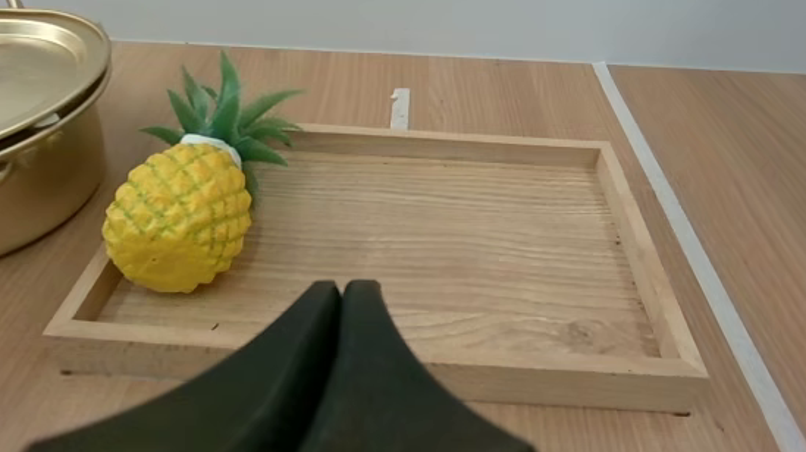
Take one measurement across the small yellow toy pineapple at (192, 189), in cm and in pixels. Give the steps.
Actual size ≈ 10.5 cm
Opposite edges: (144, 285), (240, 95)
Apparent size = sqrt((240 - 144)^2 + (285 - 95)^2) = 213 px
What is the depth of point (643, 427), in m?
0.224
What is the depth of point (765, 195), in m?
0.347
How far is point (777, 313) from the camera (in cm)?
27.3
